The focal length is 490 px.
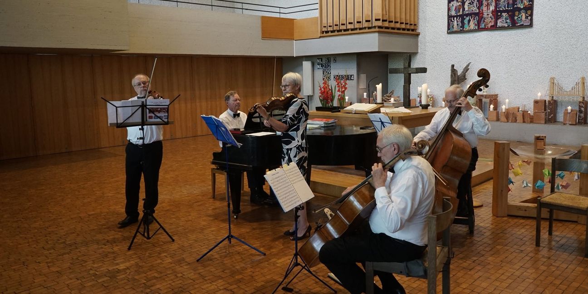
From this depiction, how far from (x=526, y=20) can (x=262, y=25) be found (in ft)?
20.4

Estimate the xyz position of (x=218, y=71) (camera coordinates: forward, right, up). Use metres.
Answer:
(13.23, -2.04, 2.01)

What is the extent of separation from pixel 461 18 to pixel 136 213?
9501 mm

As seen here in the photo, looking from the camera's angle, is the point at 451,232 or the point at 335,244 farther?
the point at 451,232

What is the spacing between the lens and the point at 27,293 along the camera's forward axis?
12.2ft

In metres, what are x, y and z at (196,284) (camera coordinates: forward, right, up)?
(3.82, -0.76, -1.06)

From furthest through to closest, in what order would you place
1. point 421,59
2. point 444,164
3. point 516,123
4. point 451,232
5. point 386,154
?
point 421,59 → point 516,123 → point 451,232 → point 444,164 → point 386,154

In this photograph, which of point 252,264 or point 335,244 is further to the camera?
point 252,264

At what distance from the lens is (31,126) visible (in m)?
10.1

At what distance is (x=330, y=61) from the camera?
13.6m

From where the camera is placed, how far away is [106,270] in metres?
4.14

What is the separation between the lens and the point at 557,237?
464 cm

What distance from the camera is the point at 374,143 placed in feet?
18.6

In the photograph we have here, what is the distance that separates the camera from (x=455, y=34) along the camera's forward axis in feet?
39.9

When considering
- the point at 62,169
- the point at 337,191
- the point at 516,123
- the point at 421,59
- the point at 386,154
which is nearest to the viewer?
the point at 386,154

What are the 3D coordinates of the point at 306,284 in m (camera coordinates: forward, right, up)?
(3.79, 0.09, -1.05)

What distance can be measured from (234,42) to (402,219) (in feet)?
33.2

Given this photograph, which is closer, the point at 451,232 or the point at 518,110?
the point at 451,232

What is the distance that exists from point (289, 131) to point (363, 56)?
9.19 meters

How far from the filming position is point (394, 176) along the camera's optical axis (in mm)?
2846

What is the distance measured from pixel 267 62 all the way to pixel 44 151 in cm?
654

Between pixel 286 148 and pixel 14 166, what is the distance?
262 inches

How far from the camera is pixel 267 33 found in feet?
42.0
